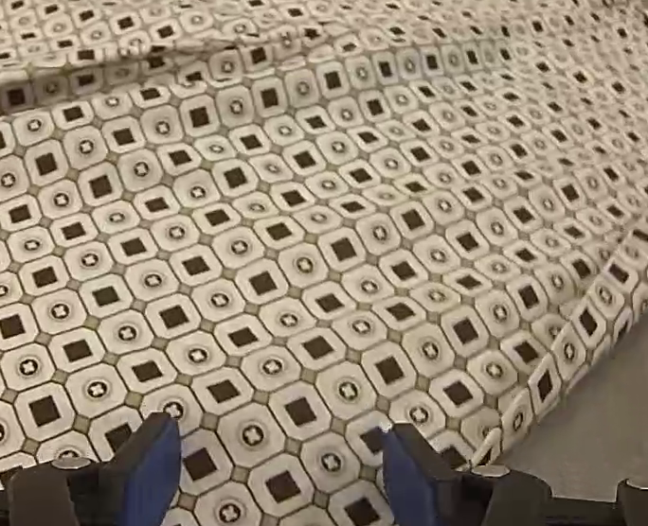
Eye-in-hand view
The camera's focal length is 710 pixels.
Given the spot at (139, 254) and the spot at (111, 423), return the one closer to the camera.
[a] the spot at (139, 254) [b] the spot at (111, 423)

[b] the spot at (111, 423)

Estimate the distance between the camera and the spot at (473, 326).
[a] 20.4 cm [b] 95.1 cm [c] 9.5 cm [d] 44.1 cm

[a] 20.4 cm

How far off is the spot at (632, 466) from whoever took this picture?
[a] 19.1 cm [b] 37.9 cm [c] 75.1 cm [d] 148.9 cm

[a] 19.1 cm

distance from camera to the spot at (620, 295)?
[a] 13.8 cm [b] 8.4 cm [c] 5.1 cm [d] 22.7 cm

[d] 22.7 cm

Need depth of the spot at (114, 388) from the camera.
[a] 10.1 cm [b] 16.9 cm

[b] 16.9 cm

